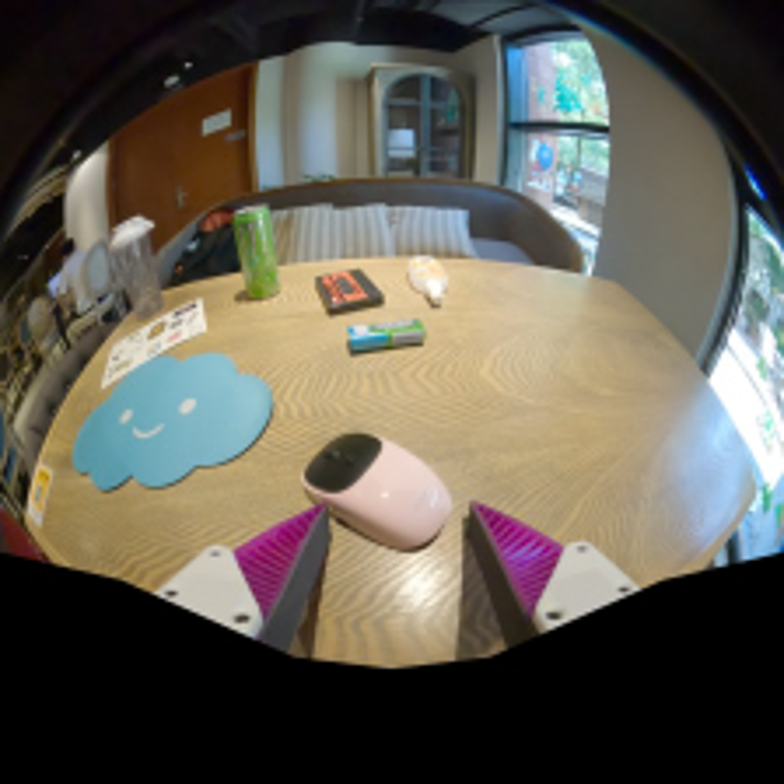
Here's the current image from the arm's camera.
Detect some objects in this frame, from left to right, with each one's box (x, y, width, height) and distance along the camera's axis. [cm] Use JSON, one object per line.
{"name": "blue cloud-shaped mat", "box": [74, 354, 199, 136], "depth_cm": 26.1}
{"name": "white printed paper", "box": [102, 298, 104, 90], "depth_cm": 41.7}
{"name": "green can", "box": [231, 206, 49, 92], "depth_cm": 36.4}
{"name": "striped cushion", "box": [273, 203, 67, 63], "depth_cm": 110.4}
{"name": "pink computer mouse", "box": [301, 434, 151, 116], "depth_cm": 18.1}
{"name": "black and red box", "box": [315, 270, 70, 45], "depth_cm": 41.5}
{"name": "striped cushion", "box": [332, 203, 64, 56], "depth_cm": 110.8}
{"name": "blue and green packet", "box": [346, 318, 81, 36], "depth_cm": 32.6}
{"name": "striped cushion", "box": [388, 206, 88, 53], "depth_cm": 111.8}
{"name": "white plastic bottle", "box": [410, 256, 38, 52], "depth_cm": 43.7}

